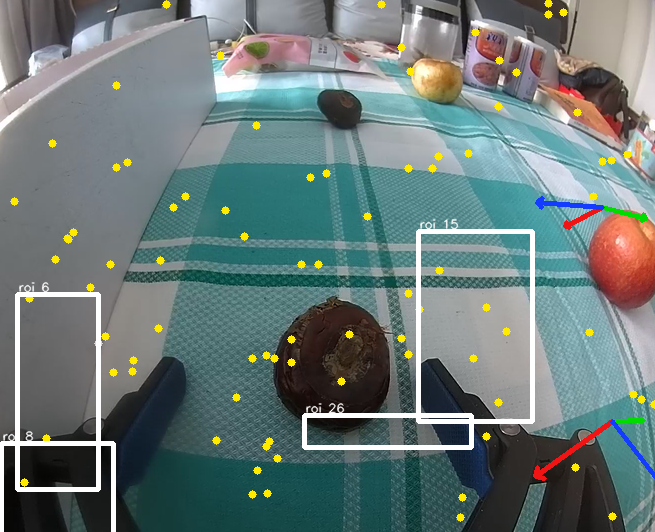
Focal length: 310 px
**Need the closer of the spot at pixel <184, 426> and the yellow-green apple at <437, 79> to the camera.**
The spot at pixel <184, 426> is in front.

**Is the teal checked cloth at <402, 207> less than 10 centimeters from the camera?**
nope

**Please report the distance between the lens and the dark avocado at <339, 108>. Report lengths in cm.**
Its depth is about 22.9 centimeters.

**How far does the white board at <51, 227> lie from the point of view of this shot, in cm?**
The white board at <51, 227> sits about 7.7 centimeters away.

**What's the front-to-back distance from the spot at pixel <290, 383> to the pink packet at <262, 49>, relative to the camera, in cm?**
Just about 23.3 centimeters.

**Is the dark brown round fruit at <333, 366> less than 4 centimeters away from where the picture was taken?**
nope

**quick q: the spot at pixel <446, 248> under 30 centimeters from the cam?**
yep

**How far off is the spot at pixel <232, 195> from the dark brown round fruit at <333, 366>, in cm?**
The distance is about 12.6 centimeters.

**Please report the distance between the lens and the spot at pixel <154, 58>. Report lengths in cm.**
Estimated at 13.6 centimeters.

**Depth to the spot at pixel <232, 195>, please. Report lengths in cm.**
Depth: 17.6 centimeters.

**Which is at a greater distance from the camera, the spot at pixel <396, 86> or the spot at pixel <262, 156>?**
The spot at pixel <396, 86> lies farther out.

